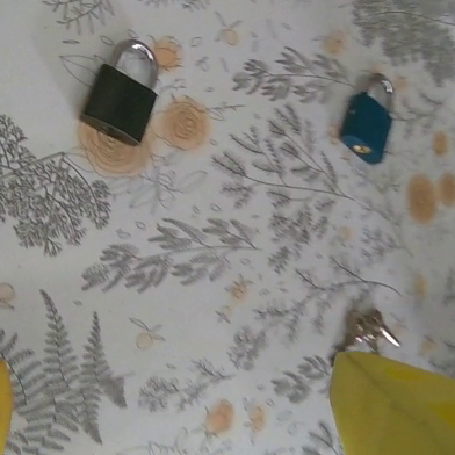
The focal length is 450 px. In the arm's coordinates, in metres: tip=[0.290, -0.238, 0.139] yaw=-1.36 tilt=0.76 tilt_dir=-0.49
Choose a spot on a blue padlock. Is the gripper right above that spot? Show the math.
Blue padlock: pixel (366, 125)
Going straight down, the gripper lands at: (25, 317)
Error right in the picture ≈ 0.218 m
Error up in the picture ≈ 0.112 m
Picture right, in the arm's axes = (cos(yaw), sin(yaw)) = (cos(-1.36), sin(-1.36)) = (0.209, -0.978)
Picture up, in the arm's axes = (-sin(yaw), cos(yaw)) = (0.978, 0.209)
Move = error right × picture right + error up × picture up = 0.218 × (0.209, -0.978) + 0.112 × (0.978, 0.209) = (0.155, -0.190) m
Target = tip + move = (0.290, -0.238) + (0.155, -0.190) = (0.445, -0.428) m
Distance to move = √(0.155² + (-0.190)²) = 0.245 m
Lined up (within 0.02 m)? 0.245 ≥ 0.02, so no
